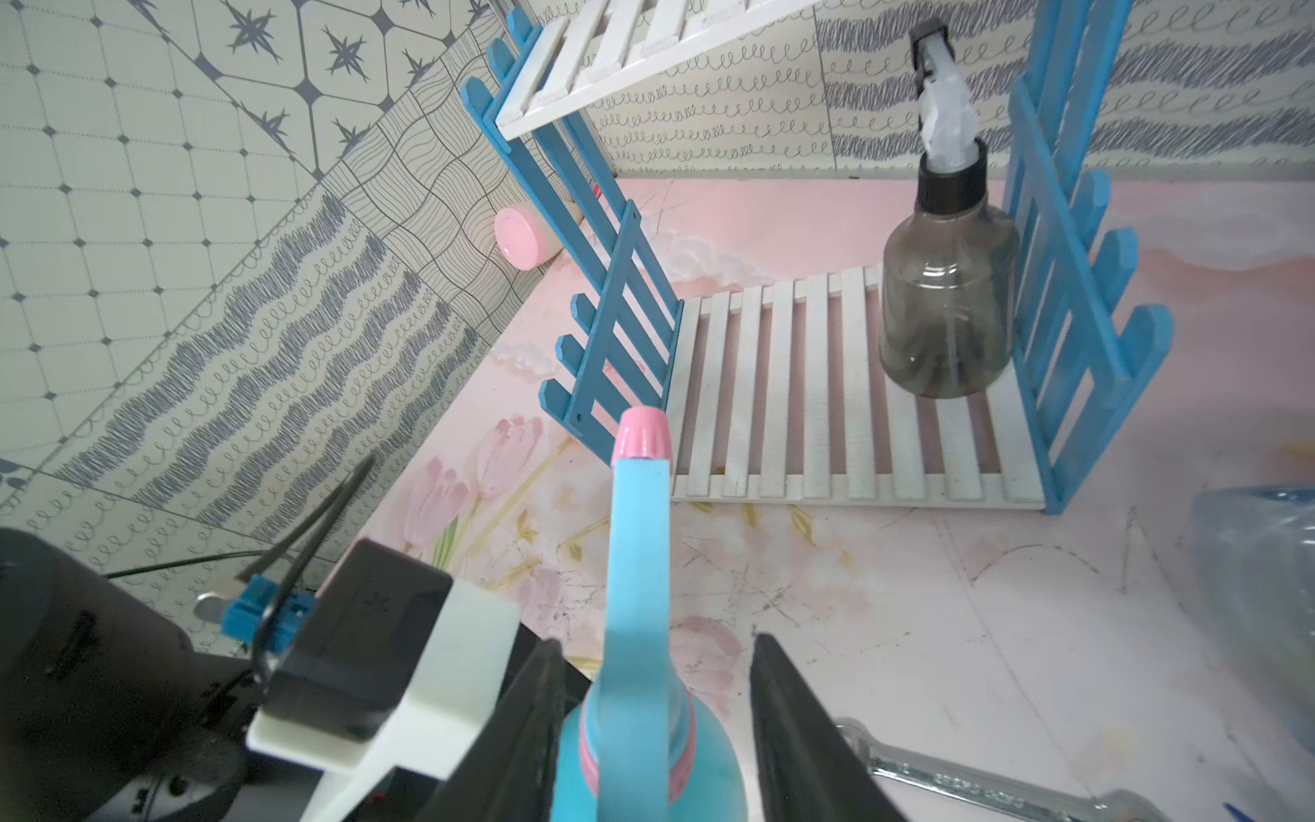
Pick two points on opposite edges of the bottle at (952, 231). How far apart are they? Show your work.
True size ~ 19.2 cm
Edges: (940, 398), (964, 82)
Size in the image = sqrt((964 - 940)**2 + (398 - 82)**2) = 317 px
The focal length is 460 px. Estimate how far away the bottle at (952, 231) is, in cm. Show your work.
Depth = focal length * true size / size in the image = 460 * 19.2 / 317 = 27.9 cm
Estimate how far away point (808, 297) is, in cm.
43.3
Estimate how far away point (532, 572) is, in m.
0.441
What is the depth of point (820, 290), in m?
0.431
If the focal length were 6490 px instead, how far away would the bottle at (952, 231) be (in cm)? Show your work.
Depth = focal length * true size / size in the image = 6490 * 19.2 / 317 = 393.1 cm
